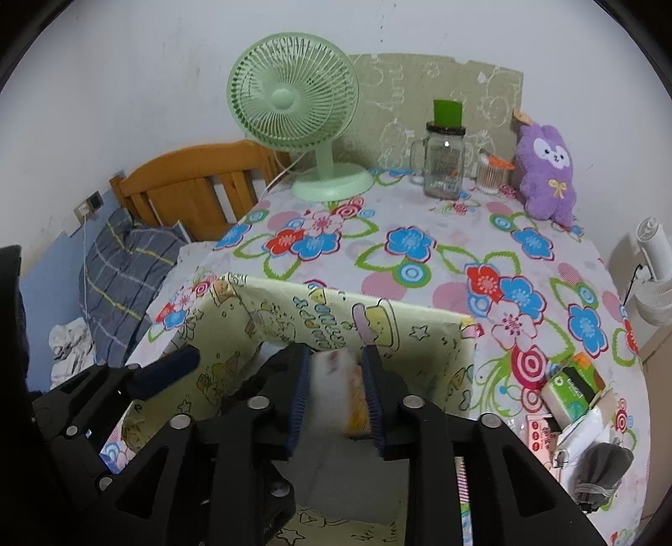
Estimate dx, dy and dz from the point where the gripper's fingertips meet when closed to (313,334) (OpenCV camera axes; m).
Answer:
(-0.018, 0.000, 0.073)

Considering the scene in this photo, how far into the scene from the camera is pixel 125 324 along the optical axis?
0.622 m

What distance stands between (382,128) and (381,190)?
16.8 cm

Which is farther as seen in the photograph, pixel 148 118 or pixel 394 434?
pixel 148 118

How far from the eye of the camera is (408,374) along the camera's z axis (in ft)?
0.634

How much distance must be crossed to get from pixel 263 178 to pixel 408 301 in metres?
0.580

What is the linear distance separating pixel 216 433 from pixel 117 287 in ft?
3.097

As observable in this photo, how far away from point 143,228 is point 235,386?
101.8 centimetres

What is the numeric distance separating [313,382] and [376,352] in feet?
0.105

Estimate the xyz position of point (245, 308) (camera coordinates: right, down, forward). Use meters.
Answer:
(-0.078, 0.018, 0.219)

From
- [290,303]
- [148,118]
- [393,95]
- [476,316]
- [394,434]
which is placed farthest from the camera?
[148,118]

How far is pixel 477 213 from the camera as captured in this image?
390mm

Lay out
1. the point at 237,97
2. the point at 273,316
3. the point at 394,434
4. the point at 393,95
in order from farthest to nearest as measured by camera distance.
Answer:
the point at 393,95
the point at 237,97
the point at 273,316
the point at 394,434

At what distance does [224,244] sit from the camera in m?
0.418

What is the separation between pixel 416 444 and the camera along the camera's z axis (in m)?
0.061

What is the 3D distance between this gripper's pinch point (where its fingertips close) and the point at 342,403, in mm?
25

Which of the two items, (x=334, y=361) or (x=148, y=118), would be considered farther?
(x=148, y=118)

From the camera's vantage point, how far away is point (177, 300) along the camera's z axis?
335 millimetres

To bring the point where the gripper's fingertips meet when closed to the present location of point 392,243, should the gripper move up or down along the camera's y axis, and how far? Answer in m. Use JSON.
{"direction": "up", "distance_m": 0.100}

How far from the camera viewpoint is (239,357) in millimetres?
221

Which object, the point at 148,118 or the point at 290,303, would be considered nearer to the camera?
the point at 290,303

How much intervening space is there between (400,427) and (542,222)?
50.2 cm

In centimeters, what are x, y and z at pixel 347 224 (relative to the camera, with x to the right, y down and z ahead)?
(2.2, -10.3, 40.8)

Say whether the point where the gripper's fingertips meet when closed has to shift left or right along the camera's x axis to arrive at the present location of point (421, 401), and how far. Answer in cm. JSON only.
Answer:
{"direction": "right", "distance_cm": 2.8}

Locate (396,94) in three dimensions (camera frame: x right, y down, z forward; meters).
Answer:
(0.133, -0.410, 0.424)

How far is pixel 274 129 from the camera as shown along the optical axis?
347 millimetres

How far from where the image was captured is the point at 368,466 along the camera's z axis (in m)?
0.164
